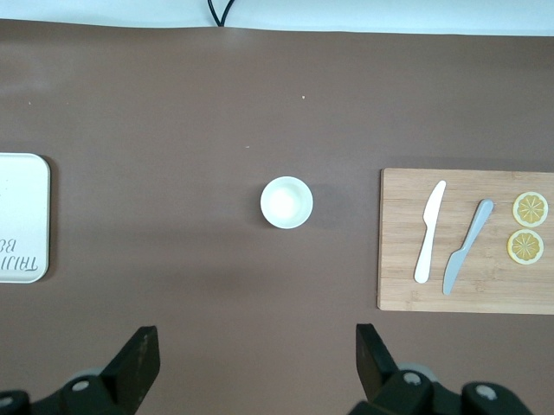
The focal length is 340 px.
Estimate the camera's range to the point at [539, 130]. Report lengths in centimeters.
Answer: ~56.6 centimeters.
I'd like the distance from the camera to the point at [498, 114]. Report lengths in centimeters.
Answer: ~56.7 centimeters.
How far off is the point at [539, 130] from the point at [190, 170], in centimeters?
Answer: ~60.0 centimeters.
